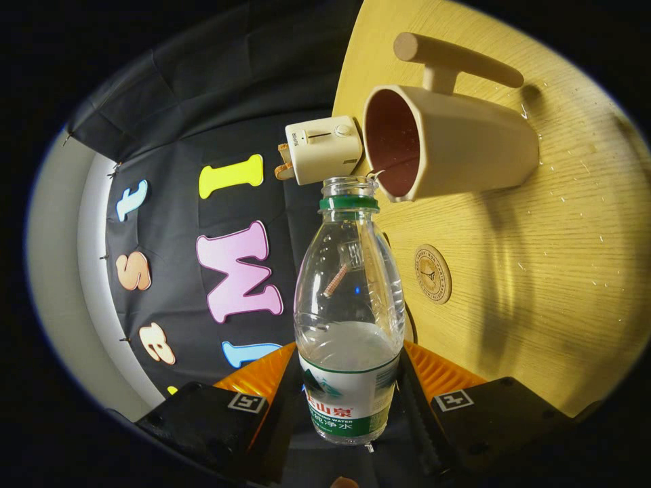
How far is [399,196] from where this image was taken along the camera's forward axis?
119 mm

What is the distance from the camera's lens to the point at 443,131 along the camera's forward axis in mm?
76

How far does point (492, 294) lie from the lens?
0.159m

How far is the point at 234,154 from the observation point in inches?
33.28

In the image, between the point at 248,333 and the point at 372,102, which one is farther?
the point at 248,333

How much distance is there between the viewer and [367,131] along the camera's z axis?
14.0 centimetres

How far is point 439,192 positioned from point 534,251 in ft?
0.316

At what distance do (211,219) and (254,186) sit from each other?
221 millimetres

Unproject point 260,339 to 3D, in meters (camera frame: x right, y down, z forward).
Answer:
(-0.240, 0.380, 0.692)

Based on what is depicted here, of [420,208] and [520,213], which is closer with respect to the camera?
[520,213]

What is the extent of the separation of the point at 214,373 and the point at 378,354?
0.937m

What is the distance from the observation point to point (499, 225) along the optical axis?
14.3 centimetres

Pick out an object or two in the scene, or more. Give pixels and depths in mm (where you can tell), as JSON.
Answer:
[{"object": "cup", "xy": [456, 146], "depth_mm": 81}, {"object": "desk", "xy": [557, 271]}]

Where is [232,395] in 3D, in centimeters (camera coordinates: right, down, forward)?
(-4.3, 7.2, 6.7)

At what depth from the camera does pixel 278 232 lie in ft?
2.477

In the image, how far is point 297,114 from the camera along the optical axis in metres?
0.878

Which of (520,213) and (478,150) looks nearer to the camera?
(478,150)

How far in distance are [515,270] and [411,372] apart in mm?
126
